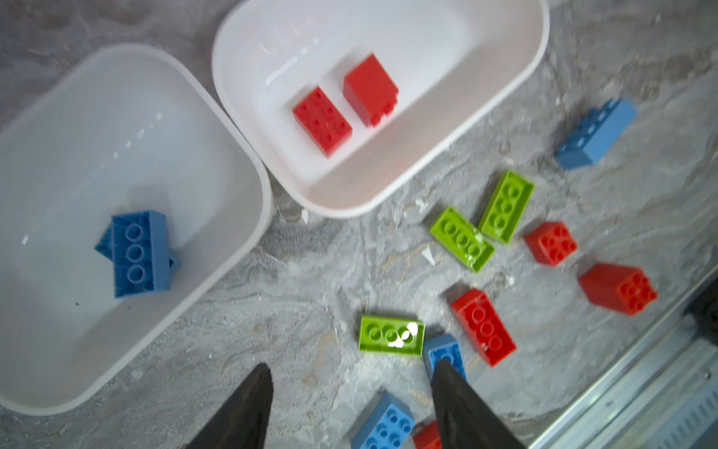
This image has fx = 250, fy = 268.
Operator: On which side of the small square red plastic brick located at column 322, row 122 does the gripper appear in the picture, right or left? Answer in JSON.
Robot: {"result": "right"}
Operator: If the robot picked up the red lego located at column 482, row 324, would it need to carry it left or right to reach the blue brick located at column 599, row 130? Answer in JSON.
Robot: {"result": "right"}
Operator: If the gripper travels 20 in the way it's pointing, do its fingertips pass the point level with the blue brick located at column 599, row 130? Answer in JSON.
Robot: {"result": true}
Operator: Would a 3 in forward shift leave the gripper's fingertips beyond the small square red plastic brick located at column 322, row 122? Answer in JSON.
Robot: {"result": false}
